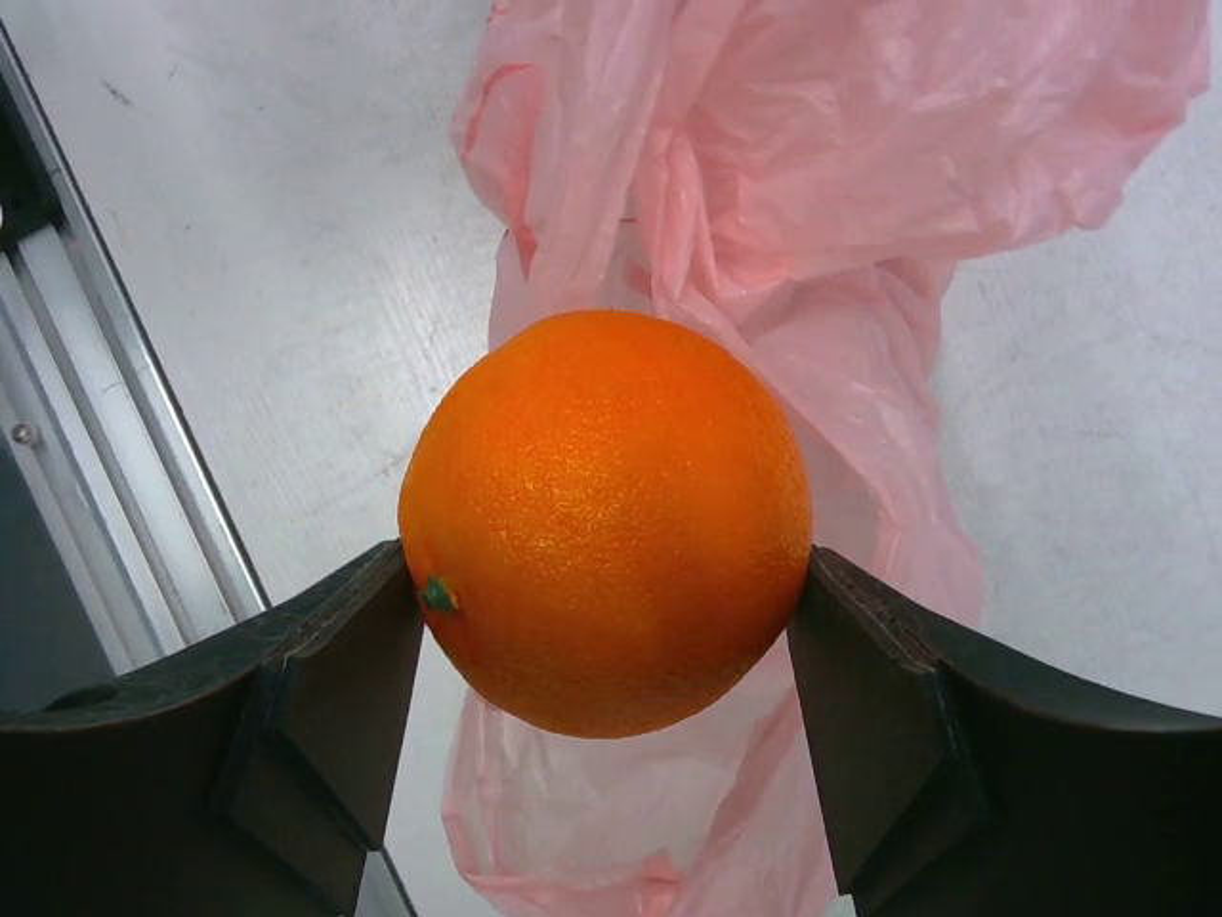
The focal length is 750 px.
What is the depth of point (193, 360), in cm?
36.1
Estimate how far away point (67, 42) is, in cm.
35.8
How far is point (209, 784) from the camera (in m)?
0.067
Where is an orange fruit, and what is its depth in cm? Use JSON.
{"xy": [608, 520], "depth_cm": 10.9}
